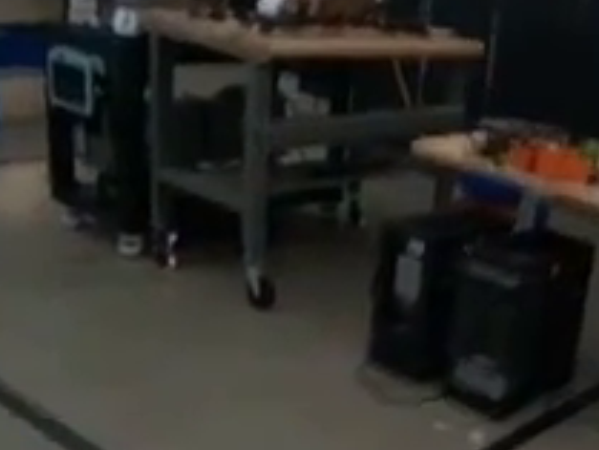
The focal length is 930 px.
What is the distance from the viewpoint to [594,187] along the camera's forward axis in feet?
9.69

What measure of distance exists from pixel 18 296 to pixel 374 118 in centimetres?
161.2

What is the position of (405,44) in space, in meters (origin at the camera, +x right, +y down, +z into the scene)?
(0.485, -0.796, 4.253)

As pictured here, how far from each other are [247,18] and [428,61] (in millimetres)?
923

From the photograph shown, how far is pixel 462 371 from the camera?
315.1cm

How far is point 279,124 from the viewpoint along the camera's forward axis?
12.522 feet

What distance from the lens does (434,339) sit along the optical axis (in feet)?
10.56

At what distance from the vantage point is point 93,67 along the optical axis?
13.640 feet

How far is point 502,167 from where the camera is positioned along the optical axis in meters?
3.14

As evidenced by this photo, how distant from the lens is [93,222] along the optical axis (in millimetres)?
4549

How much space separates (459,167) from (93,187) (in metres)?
1.85

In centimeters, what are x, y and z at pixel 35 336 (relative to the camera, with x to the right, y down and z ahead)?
(-86.7, 39.2, 340.6)

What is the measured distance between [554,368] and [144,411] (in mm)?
1380

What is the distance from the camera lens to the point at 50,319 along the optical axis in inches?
140.55

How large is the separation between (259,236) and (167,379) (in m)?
0.83

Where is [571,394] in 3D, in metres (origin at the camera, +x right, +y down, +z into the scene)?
(0.961, 0.595, 3.170)

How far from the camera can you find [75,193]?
454.2cm

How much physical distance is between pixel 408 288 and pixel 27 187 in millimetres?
2526
